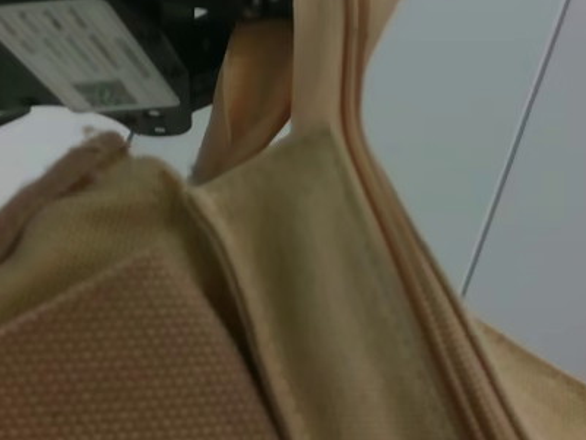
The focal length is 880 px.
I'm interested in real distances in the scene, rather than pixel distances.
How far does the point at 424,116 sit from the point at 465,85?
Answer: 3.4 cm
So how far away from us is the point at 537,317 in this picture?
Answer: 49.8 cm
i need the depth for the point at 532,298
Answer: 50.3 cm
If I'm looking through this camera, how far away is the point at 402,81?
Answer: 60.5 cm
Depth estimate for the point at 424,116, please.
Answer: 58.5 cm
